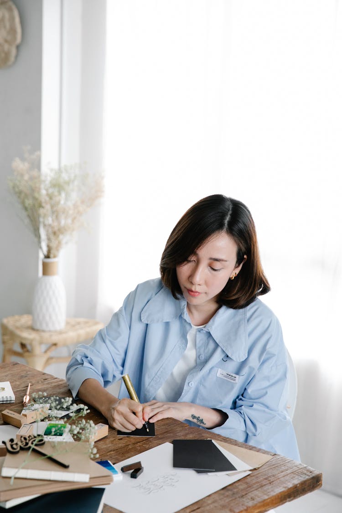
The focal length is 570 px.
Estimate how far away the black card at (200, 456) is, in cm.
120.9
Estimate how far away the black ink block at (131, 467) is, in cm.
114.0
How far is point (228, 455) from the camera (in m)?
1.19
